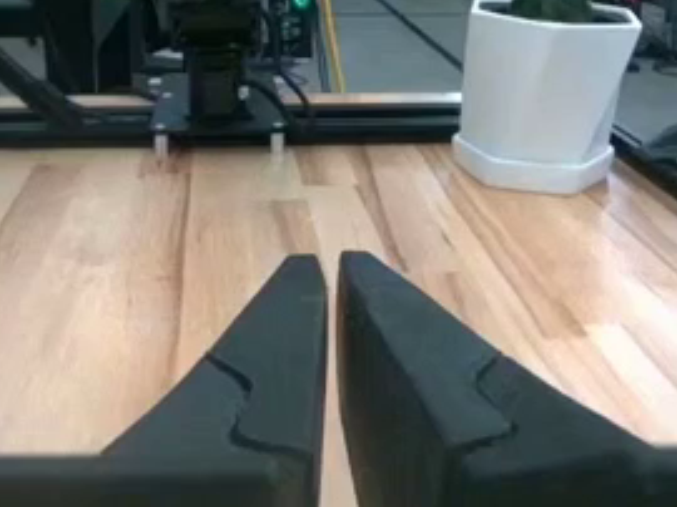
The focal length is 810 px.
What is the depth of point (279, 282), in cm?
9.2
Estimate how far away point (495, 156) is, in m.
0.666
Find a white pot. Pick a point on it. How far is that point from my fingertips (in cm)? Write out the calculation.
Where the fingertips would meet: at (333, 285), depth: about 10.9 cm
White pot: at (542, 76), depth: about 62.3 cm
Forward = object depth - fingertip depth = 62.3 - 10.9 = 51.4 cm
Right of the fingertips: about 21.1 cm
Down from the fingertips: about -7.3 cm
Distance = sqrt(forward^2 + right^2 + down^2) = sqrt(51.4^2 + 21.1^2 + (-7.3)^2) = 56.0 cm
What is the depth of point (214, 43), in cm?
74.0
